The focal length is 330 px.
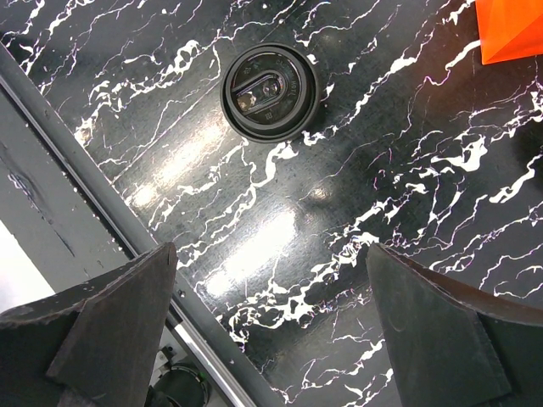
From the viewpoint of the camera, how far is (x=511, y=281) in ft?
1.161

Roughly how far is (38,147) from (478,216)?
55.6cm

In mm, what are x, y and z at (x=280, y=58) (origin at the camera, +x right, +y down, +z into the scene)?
(5, -126, 280)

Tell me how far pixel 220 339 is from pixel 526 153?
0.407 meters

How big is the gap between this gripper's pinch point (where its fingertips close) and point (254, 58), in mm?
200

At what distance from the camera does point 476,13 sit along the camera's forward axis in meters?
0.346

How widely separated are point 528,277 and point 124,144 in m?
0.495

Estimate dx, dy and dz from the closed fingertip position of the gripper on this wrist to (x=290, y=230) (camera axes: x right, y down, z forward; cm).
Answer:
(2.0, 0.8, 24.4)

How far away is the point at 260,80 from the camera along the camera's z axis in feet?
0.934

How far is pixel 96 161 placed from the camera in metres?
0.433

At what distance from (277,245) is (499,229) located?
0.243 m

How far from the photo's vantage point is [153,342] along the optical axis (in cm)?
12.0

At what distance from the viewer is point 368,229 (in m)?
0.377

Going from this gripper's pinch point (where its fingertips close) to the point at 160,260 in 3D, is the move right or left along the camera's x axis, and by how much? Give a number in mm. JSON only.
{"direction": "left", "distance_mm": 42}

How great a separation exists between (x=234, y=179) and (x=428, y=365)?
1.093 feet

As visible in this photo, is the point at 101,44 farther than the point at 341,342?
Yes

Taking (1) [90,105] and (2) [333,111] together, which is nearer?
(2) [333,111]

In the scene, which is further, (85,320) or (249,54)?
(249,54)

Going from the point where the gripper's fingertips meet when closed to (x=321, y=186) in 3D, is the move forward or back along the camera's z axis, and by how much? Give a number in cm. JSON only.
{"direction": "forward", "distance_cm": 23.5}

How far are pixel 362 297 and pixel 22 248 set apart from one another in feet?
1.505

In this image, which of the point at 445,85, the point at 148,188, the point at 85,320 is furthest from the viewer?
the point at 148,188

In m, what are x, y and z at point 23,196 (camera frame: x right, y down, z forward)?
(-0.344, -0.015, 0.449)

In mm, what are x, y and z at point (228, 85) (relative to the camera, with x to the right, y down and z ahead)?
(-40, -104, 284)

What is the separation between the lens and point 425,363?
0.092 metres

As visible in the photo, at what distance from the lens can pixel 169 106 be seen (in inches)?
16.17

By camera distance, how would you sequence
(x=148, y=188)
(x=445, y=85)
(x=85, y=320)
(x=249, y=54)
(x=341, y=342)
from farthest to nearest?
(x=148, y=188) → (x=341, y=342) → (x=445, y=85) → (x=249, y=54) → (x=85, y=320)

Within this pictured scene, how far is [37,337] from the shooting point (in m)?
0.062
